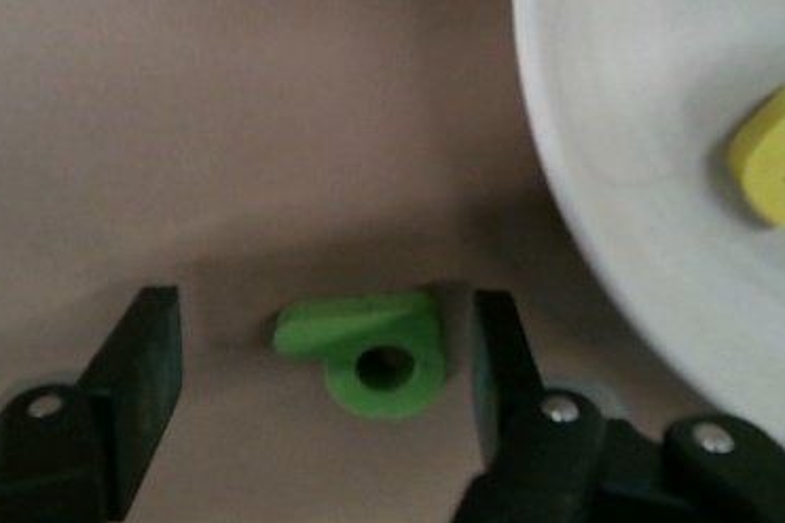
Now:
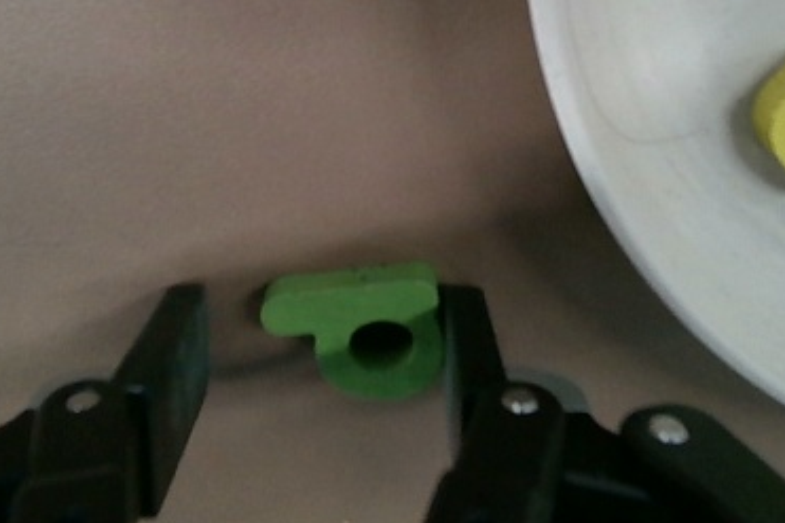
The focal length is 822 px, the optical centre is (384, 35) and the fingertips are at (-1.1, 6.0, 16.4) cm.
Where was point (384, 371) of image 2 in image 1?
[388, 392]
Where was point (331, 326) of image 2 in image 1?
[339, 350]
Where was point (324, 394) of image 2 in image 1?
[329, 410]
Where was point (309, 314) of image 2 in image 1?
[319, 338]
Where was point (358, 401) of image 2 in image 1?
[363, 418]
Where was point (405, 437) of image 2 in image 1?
[407, 453]
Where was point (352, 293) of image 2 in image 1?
[359, 320]
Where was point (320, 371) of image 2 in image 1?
[327, 389]
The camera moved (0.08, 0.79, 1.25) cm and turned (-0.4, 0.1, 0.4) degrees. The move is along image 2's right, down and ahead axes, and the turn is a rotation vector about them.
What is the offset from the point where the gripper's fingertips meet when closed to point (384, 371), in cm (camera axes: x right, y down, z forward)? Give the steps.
In image 1: (388, 392)
Lens distortion: small
Corrected for the turn = (388, 392) rotated by (0.4, -0.1, -0.4) degrees = (389, 385)
Shift in y = 385 - 371 = 14 px
Pixels from centre = 385 - 35 = 350 px
Depth = (focal length × move down - pixels from centre × move ahead) / shift = (822 × 0.79 - 350 × 1.25) / 14 = (649.38 - 437.5) / 14 = 211.88 / 14 = 15.1 cm
Right of the camera = (x - centre x) × depth / focal length = (384 - 384) × 15.1 / 822 = 0.0 cm
Down from the camera = (y - centre y) × depth / focal length = (371 - 35) × 15.1 / 822 = 6.2 cm
Offset = (right, down, depth) - fingertips = (0.0, 6.2, 15.1) - (-1.1, 6.0, 16.4) = (1.1, 0.2, -1.3) cm
Between the fingers? yes
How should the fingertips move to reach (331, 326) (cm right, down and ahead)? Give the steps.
In image 1: (339, 350)
Lens distortion: small
Corrected for the turn = (339, 350) rotated by (0.4, -0.1, -0.4) degrees = (340, 344)
Shift in y = 344 - 326 = 18 px
Pixels from centre = 344 - 35 = 309 px
Depth = (focal length × move down - pixels from centre × move ahead) / shift = (822 × 0.79 - 309 × 1.25) / 18 = (649.38 - 386.25) / 18 = 263.13 / 18 = 14.6 cm
Right of the camera = (x - centre x) × depth / focal length = (331 - 384) × 14.6 / 822 = -0.9 cm
Down from the camera = (y - centre y) × depth / focal length = (326 - 35) × 14.6 / 822 = 5.2 cm
Offset = (right, down, depth) - fingertips = (-0.9, 5.2, 14.6) - (-1.1, 6.0, 16.4) = (0.2, -0.8, -1.8) cm
Between the fingers? yes
